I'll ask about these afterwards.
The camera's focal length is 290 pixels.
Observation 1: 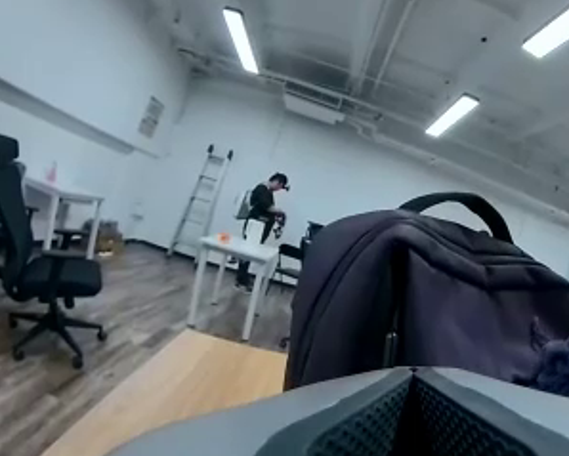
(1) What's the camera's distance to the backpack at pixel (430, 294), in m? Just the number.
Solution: 0.17
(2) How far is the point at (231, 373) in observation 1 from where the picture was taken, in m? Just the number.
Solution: 0.67
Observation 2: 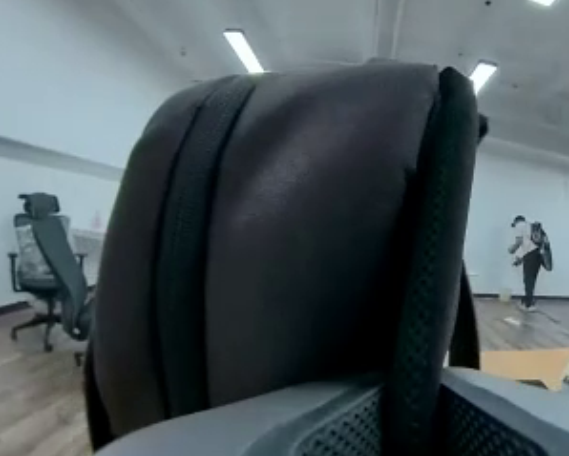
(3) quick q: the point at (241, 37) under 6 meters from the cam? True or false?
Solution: true
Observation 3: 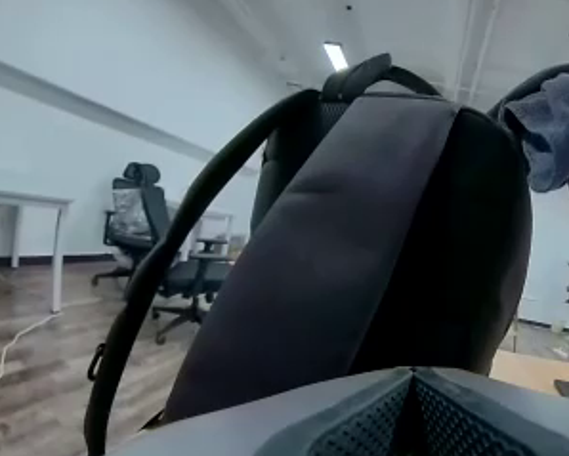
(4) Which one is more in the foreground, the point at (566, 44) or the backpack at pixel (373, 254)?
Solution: backpack at pixel (373, 254)
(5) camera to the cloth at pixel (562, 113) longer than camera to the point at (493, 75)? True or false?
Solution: false
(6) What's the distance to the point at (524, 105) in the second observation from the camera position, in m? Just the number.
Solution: 3.54
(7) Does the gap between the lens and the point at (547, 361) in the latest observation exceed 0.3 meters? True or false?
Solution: true
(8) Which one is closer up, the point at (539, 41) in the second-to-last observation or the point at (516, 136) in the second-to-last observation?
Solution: point at (539, 41) in the second-to-last observation
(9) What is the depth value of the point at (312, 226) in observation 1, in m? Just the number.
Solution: 2.46
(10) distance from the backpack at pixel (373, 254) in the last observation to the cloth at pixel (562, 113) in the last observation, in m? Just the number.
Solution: 0.17
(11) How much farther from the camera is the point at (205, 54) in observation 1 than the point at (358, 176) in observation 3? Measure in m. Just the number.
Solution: 4.11
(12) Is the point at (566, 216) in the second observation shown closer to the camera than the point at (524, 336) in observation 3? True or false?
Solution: false
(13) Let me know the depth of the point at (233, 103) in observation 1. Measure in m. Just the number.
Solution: 5.03
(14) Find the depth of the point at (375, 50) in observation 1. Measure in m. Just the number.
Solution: 3.39
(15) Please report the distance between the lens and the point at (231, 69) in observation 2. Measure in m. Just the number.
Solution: 4.56
